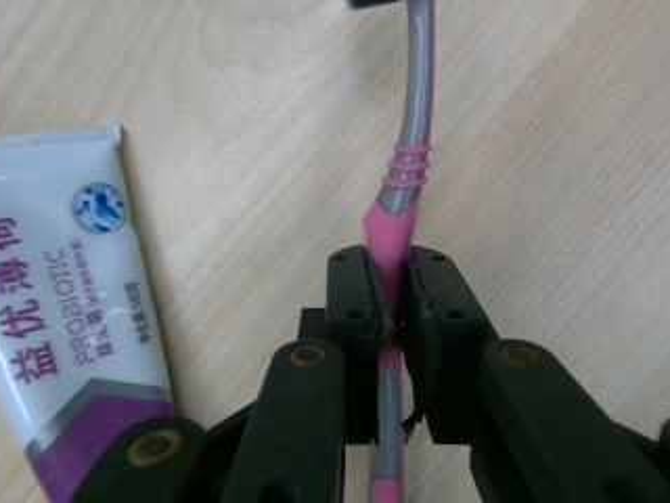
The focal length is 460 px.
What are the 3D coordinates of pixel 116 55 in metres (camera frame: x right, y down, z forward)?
(-0.058, -0.052, 0.121)

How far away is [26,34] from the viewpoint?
12.2 cm

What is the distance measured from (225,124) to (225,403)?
78 millimetres

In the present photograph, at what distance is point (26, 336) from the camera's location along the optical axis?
103 millimetres

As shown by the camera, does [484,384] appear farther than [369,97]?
No

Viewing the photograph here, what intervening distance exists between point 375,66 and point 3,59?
0.099 metres

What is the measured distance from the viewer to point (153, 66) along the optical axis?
0.397 feet

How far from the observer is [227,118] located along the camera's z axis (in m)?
0.122

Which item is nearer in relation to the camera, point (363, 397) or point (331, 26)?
point (363, 397)

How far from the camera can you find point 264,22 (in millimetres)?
118

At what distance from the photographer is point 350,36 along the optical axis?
0.386ft

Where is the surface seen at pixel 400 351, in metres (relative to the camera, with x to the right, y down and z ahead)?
(0.014, 0.021, 0.097)

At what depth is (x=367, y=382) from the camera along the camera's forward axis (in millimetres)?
73

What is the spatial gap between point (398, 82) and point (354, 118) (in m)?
0.015

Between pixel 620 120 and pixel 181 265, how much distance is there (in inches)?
4.90

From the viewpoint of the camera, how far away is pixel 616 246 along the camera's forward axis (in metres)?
0.120

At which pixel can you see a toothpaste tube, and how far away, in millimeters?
(40,283), 106 millimeters
